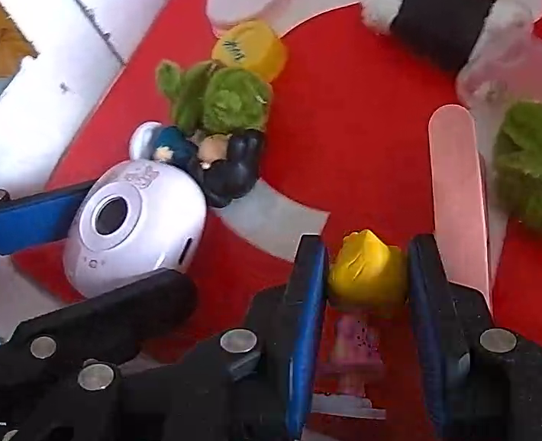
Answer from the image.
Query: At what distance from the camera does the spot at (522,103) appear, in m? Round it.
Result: 0.10 meters
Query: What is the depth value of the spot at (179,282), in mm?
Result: 128 millimeters
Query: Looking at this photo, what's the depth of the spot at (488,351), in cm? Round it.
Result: 7 centimeters
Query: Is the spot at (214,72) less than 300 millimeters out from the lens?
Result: yes
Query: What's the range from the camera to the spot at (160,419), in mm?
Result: 74 millimeters
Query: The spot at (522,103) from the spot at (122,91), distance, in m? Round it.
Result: 0.18 meters
